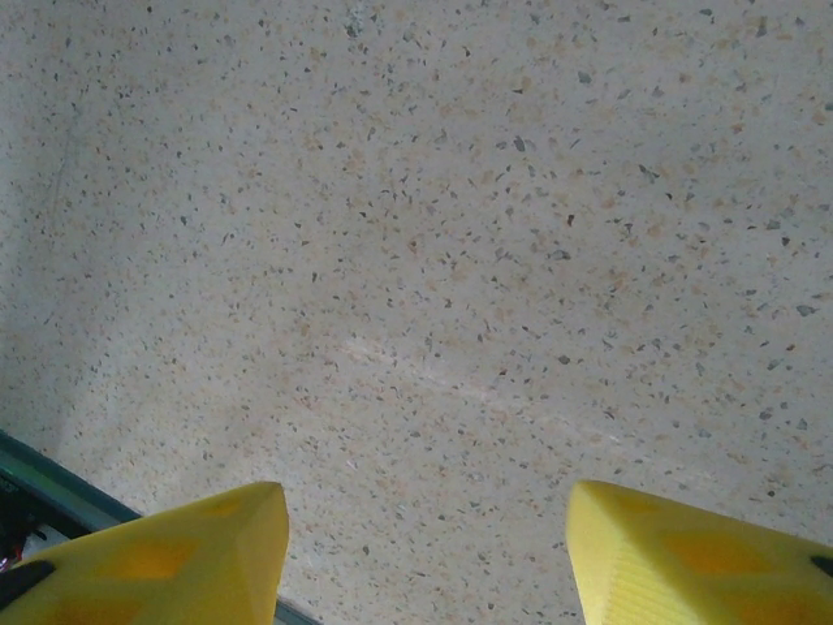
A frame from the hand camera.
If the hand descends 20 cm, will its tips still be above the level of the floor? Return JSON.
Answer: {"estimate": false}
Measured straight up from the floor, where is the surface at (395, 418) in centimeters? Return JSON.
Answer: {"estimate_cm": 0.0}
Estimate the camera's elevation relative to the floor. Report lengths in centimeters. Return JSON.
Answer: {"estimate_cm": 17.3}
